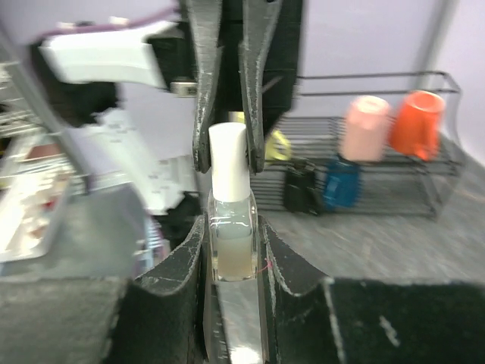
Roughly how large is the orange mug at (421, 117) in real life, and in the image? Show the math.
Actual span: about 11.9 cm
Edge pixels: (410, 154), (429, 92)
Span in pixels = sqrt((429 - 410)^2 + (154 - 92)^2) = 65 px
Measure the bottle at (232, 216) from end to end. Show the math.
Actual span: about 6.5 cm
Edge pixels: (227, 122), (236, 281)
Span in pixels = sqrt((236 - 227)^2 + (281 - 122)^2) = 159 px
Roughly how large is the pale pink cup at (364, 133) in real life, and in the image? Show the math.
Actual span: about 12.0 cm
Edge pixels: (359, 161), (373, 96)
Span in pixels = sqrt((373 - 359)^2 + (161 - 96)^2) = 66 px
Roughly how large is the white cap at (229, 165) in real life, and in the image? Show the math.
Actual span: about 3.2 cm
Edge pixels: (227, 122), (232, 201)
Span in pixels = sqrt((232 - 227)^2 + (201 - 122)^2) = 79 px
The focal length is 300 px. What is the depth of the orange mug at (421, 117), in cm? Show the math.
Depth = focal length * actual span / span in pixels = 300 * 11.9 / 65 = 54.9 cm
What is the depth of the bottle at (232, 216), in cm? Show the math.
Depth = focal length * actual span / span in pixels = 300 * 6.5 / 159 = 12.3 cm
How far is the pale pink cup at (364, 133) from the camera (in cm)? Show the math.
Depth = focal length * actual span / span in pixels = 300 * 12.0 / 66 = 54.5 cm
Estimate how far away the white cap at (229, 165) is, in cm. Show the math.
Depth = focal length * actual span / span in pixels = 300 * 3.2 / 79 = 12.2 cm
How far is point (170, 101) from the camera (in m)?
0.758
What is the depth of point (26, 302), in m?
0.034
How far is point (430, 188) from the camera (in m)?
0.698
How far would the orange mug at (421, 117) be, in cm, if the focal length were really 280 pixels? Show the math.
Depth = focal length * actual span / span in pixels = 280 * 11.9 / 65 = 51.3 cm
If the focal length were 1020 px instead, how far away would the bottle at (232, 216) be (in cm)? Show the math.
Depth = focal length * actual span / span in pixels = 1020 * 6.5 / 159 = 41.7 cm
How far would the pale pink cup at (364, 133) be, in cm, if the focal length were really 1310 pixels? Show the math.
Depth = focal length * actual span / span in pixels = 1310 * 12.0 / 66 = 238.2 cm
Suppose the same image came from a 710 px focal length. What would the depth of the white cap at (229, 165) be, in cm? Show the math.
Depth = focal length * actual span / span in pixels = 710 * 3.2 / 79 = 28.8 cm
